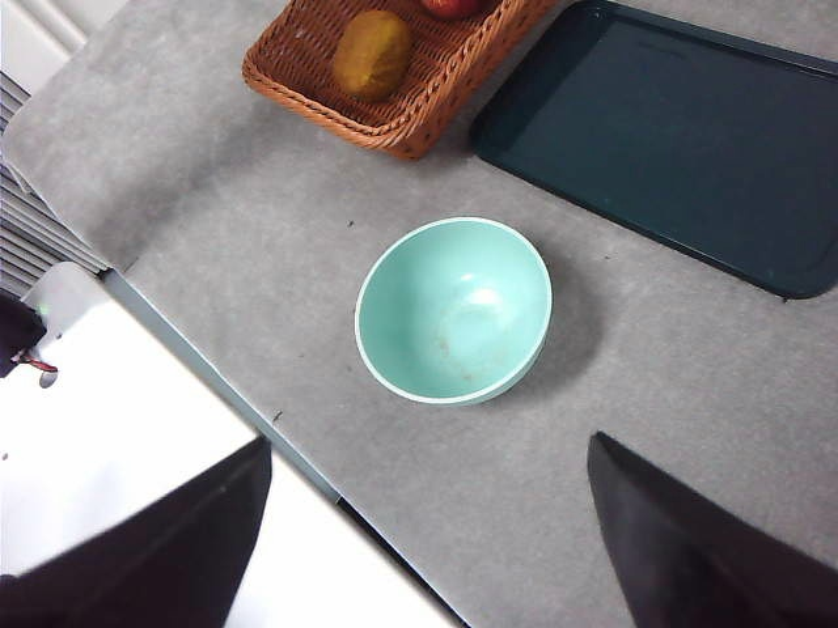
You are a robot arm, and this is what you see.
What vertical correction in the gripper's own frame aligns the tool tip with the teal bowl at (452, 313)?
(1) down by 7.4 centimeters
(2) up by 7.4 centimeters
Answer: 1
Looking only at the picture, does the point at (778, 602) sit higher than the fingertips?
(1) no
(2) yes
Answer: 1
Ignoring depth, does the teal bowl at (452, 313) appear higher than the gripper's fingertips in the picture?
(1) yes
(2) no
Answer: 1
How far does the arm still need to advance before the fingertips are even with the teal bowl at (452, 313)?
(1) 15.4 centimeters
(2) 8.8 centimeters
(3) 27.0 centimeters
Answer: 3
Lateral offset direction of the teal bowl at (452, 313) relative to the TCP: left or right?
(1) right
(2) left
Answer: 1
